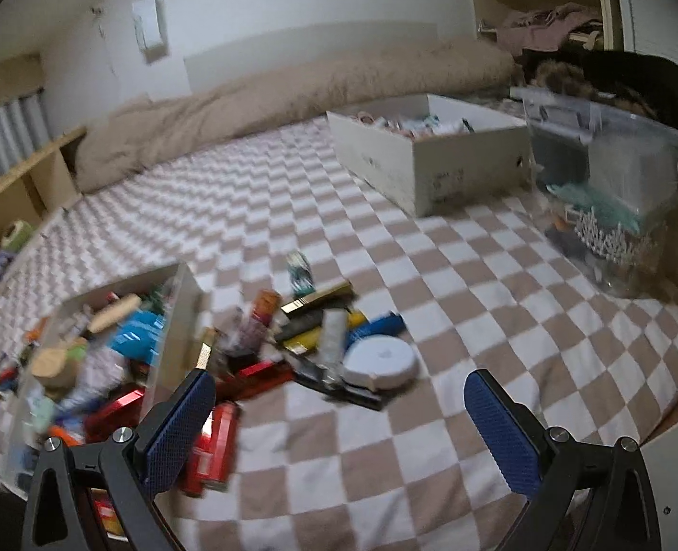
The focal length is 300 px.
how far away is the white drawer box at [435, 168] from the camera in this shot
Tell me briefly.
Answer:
The range from the camera to the white drawer box at [435, 168] is 35.6 centimeters.
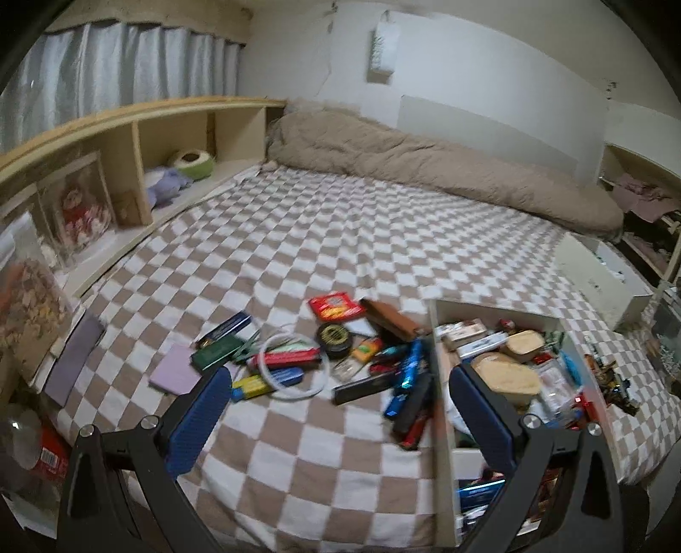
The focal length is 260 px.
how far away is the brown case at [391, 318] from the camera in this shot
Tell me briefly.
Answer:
The range from the camera to the brown case at [391, 318] is 32.8 centimeters.
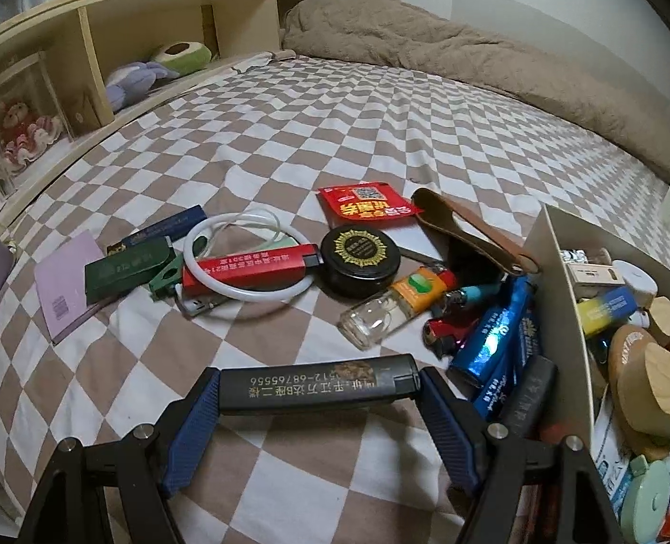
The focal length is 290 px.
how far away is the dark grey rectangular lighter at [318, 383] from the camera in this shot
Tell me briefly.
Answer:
The range from the camera to the dark grey rectangular lighter at [318, 383] is 10.3 centimeters.
